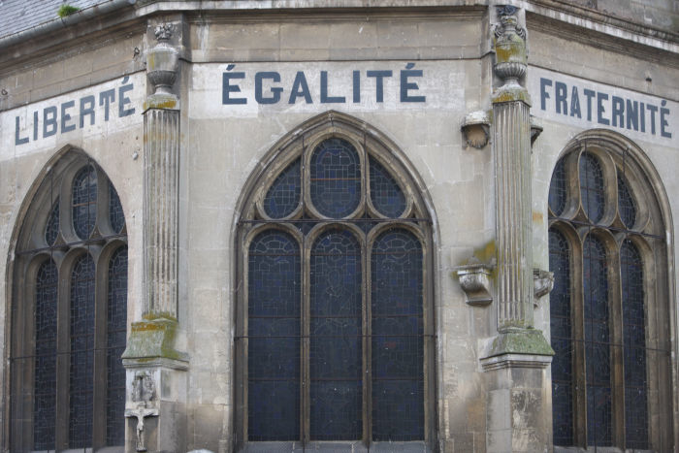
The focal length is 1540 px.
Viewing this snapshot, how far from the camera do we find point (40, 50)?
2959cm

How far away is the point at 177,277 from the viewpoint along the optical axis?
26.3 m

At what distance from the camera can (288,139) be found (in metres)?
27.2

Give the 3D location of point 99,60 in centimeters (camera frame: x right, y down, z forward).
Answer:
(-450, -311, 2880)

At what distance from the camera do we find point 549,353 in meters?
25.2

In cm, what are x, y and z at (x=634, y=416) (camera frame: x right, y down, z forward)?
(553, 356, 2877)

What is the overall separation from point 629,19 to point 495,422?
8.48 m

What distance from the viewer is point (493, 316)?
1022 inches

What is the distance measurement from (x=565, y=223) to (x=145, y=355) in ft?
27.2

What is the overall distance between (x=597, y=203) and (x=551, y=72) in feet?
9.27

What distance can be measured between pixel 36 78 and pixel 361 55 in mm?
6839

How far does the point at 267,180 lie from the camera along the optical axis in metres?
27.2

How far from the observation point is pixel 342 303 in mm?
26969

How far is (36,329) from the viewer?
2958cm

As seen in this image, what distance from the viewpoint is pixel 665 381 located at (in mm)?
29016

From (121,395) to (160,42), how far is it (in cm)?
645

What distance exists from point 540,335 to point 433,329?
204 centimetres

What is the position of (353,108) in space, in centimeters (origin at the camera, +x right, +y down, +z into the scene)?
(25, -209, 2714)
